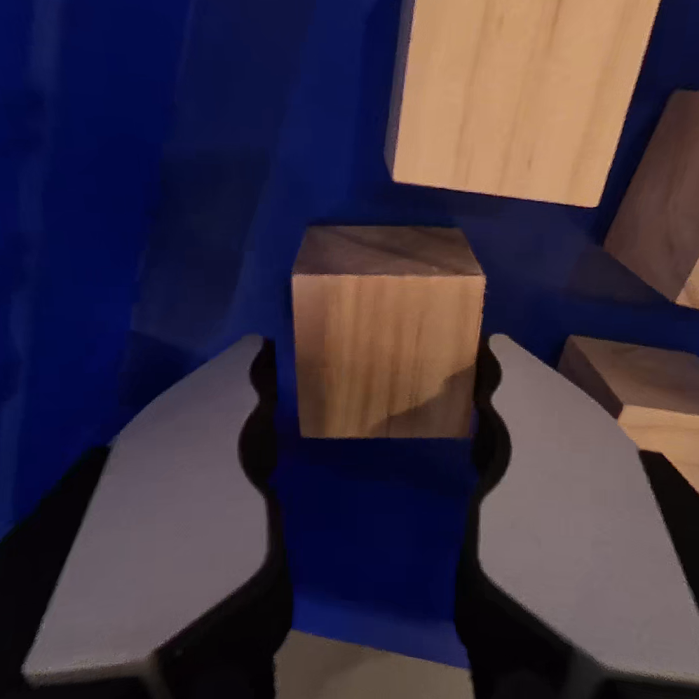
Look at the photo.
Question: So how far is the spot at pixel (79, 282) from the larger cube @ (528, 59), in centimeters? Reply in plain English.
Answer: Somewhere around 9.6 cm.

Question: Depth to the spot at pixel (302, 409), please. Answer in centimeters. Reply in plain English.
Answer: 12.5 cm or so.

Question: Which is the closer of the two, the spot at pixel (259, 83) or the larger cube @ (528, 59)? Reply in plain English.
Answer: The larger cube @ (528, 59) is closer.

